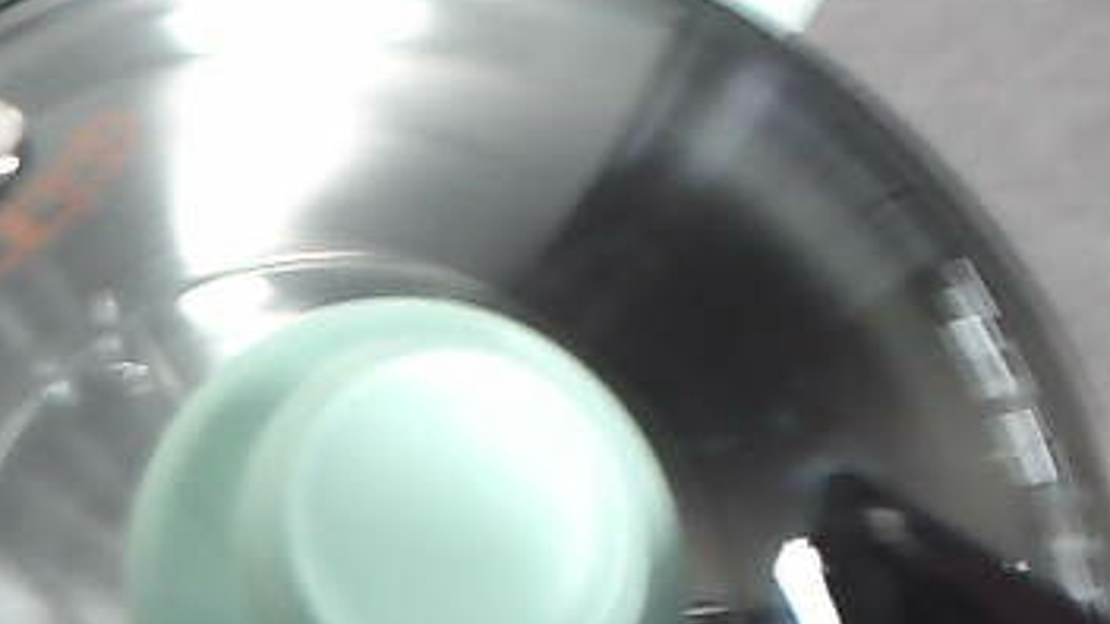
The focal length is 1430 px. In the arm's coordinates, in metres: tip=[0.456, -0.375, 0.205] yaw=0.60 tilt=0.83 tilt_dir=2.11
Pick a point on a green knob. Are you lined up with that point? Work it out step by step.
Green knob: at (411, 575)
Spot straight below the gripper: (360, 525)
Offset right in the picture ≈ 0.003 m
Offset up in the picture ≈ -0.008 m
Picture right, in the arm's axes = (cos(yaw), sin(yaw)) = (cos(0.60), sin(0.60)) = (0.825, 0.565)
Picture up, in the arm's axes = (-sin(yaw), cos(yaw)) = (-0.565, 0.825)
Move = offset right × picture right + offset up × picture up = 0.003 × (0.825, 0.565) + (-0.008) × (-0.565, 0.825) = (0.007, -0.005) m
Goal = tip + move = (0.456, -0.375) + (0.007, -0.005) = (0.463, -0.380) m
Distance to move = √(0.007² + (-0.005)²) = 0.009 m
Lined up (within 0.02 m)? 0.009 < 0.02, so yes
